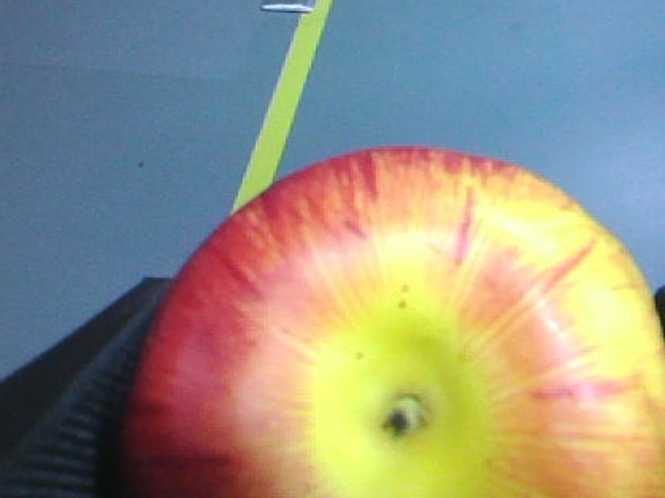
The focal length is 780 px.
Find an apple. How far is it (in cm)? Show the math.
Pixel: (408, 354)
Endpoints: (145, 348), (664, 348)
Span in pixels = 664 - 145 = 519 px
Actual span ~ 6.5 cm
Depth = focal length * actual span / span in pixels = 780 * 6.5 / 519 = 9.8 cm
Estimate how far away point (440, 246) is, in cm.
9.8
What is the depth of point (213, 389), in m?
0.092
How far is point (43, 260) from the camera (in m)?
1.287
